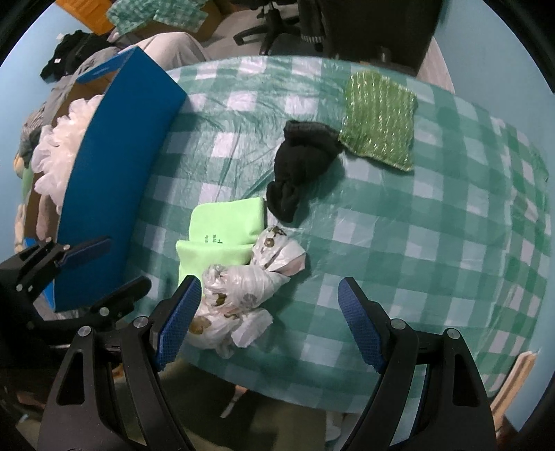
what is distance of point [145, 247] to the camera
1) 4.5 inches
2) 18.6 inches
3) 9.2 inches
3)
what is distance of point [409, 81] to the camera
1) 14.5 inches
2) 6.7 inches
2)
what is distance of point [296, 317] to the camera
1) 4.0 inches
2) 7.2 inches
2)
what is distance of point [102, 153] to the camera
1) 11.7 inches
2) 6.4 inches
2)
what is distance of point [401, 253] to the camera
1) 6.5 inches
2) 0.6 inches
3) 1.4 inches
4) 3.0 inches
1)
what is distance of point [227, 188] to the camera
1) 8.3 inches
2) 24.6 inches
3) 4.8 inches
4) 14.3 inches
1)
